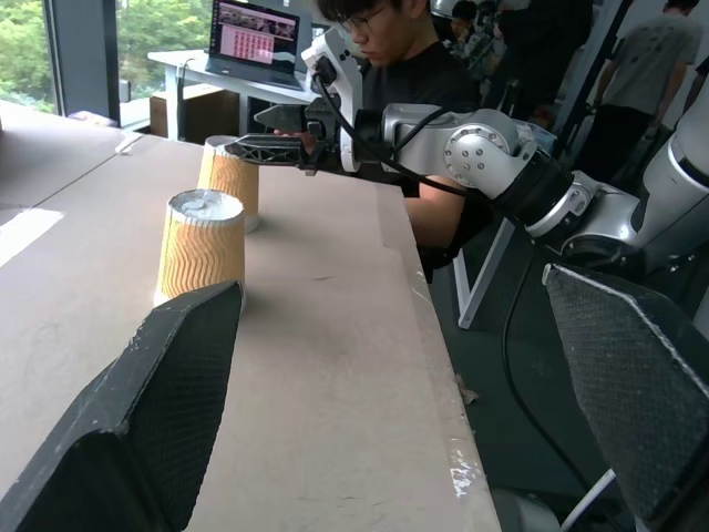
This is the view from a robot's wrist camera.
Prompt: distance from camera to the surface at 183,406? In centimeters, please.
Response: 7.0 cm

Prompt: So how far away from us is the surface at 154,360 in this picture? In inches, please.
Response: 2.5 in

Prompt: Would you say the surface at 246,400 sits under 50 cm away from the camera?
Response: yes

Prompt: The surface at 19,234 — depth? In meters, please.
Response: 0.377 m

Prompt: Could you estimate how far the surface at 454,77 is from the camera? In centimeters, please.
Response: 81.9 cm

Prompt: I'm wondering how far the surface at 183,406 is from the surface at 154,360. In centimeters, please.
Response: 1.0 cm

